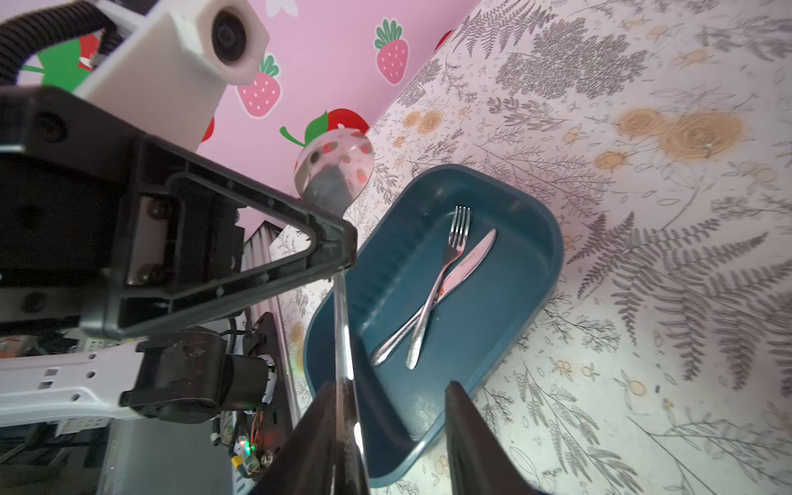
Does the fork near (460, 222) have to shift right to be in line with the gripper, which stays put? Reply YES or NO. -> NO
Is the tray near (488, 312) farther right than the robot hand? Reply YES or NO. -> YES
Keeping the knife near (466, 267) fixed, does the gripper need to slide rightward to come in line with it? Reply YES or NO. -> YES
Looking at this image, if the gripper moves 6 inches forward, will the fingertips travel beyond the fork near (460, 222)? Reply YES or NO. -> NO
